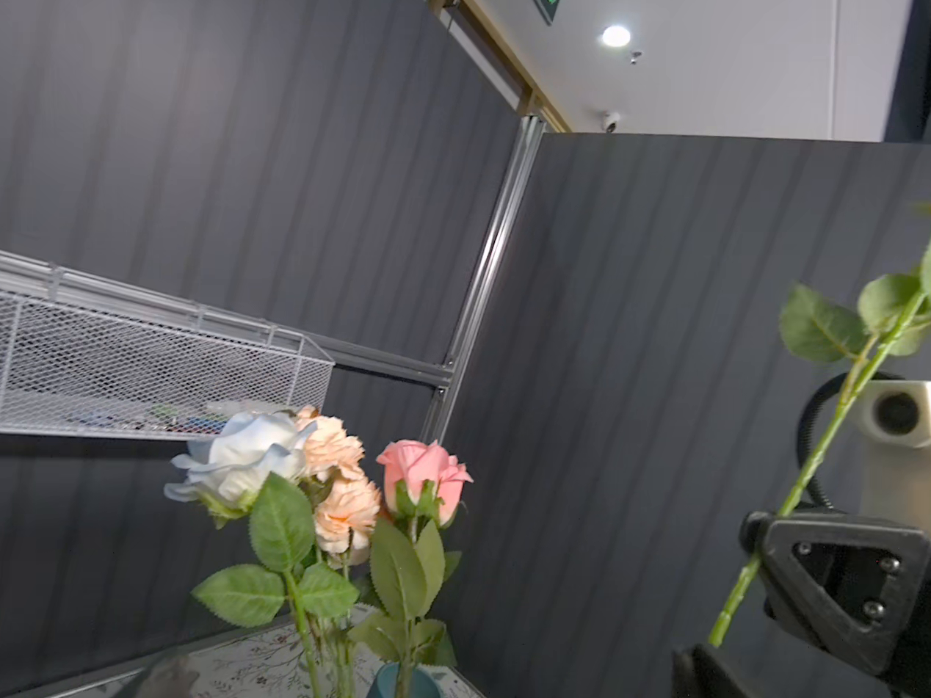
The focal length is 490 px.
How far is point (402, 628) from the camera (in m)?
0.353
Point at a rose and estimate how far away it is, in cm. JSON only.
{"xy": [227, 465], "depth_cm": 28.3}
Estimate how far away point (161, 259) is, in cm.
55.1
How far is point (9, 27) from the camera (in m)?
0.411
